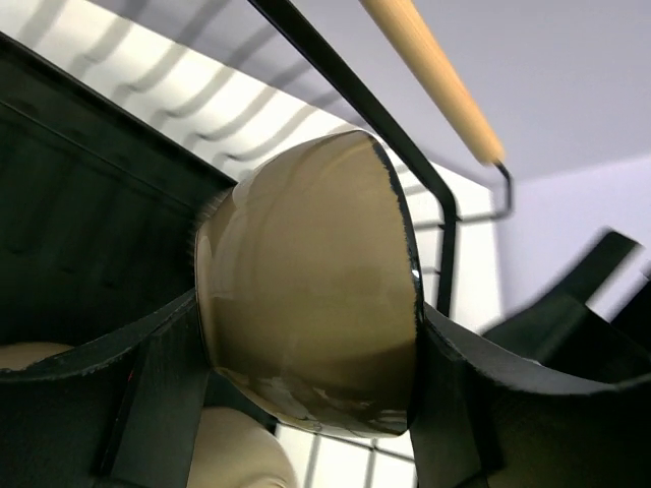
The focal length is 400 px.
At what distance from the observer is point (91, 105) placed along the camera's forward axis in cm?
26.7

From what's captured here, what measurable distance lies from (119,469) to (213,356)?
46mm

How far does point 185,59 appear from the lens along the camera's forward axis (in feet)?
1.185

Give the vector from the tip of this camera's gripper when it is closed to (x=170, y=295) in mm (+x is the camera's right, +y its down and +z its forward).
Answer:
(-111, 19, 153)

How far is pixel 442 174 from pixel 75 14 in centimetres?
60.5

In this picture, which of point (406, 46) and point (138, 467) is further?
point (406, 46)

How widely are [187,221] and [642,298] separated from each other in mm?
322

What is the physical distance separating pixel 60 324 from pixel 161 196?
110 mm

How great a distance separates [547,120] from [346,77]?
19.85 inches

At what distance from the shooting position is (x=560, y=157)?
0.751 meters

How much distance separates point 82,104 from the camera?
0.264 metres

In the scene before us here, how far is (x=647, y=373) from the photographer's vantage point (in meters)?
0.224

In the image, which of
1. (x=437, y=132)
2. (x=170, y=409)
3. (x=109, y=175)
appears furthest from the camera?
(x=437, y=132)

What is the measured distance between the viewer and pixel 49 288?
0.245 metres

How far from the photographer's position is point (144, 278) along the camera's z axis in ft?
0.949

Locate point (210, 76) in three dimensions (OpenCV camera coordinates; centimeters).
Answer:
(-10.9, -16.3, 37.9)

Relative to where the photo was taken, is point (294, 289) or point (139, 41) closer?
point (294, 289)

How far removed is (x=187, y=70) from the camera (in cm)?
36.2

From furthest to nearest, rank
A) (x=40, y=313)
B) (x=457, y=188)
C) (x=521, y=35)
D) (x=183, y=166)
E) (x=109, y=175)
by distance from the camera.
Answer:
(x=457, y=188) > (x=521, y=35) > (x=183, y=166) > (x=109, y=175) > (x=40, y=313)

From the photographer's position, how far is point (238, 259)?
0.109 metres

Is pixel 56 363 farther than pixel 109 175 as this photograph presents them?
No

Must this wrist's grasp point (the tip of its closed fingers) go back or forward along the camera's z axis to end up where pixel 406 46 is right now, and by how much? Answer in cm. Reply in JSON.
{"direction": "forward", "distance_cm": 5.0}

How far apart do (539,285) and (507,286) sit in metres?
0.068

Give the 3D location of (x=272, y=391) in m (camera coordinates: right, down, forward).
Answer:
(-0.014, 0.040, 0.110)

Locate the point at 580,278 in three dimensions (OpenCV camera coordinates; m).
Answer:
(0.161, 0.020, 0.247)

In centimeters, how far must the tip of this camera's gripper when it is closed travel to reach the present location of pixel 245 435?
15.0

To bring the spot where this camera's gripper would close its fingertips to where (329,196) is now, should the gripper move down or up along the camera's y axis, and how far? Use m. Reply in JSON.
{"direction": "up", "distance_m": 0.031}
